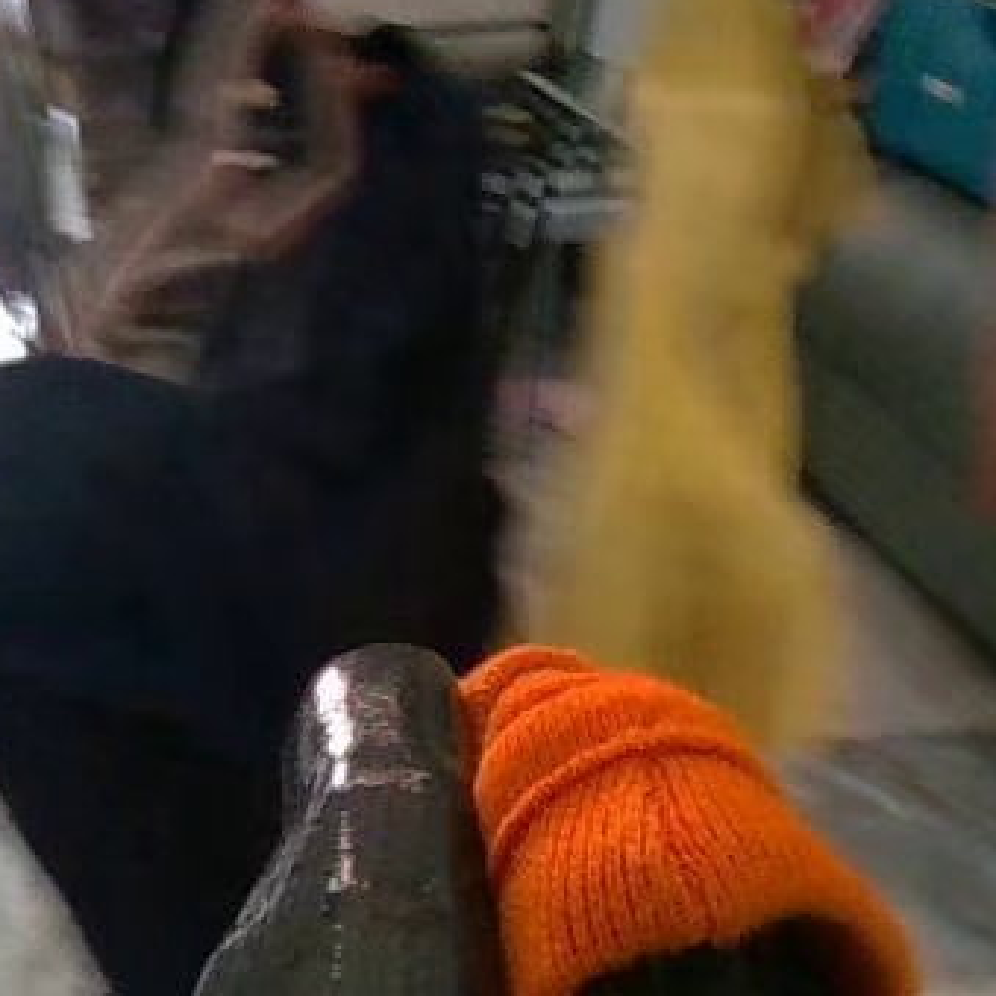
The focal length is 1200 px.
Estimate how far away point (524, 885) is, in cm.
6.5
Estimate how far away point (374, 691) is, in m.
0.082
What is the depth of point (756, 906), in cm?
6.0
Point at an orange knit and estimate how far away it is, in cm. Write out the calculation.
Position in the image: (639, 827)
Edge pixels: (497, 899), (835, 857)
Size in pixels = √((835 - 497)² + (899 - 857)²) = 341 px
Actual size ≈ 1.8 cm
Depth = focal length · actual size / size in pixels = 1200 · 1.8 / 341 = 6.3 cm
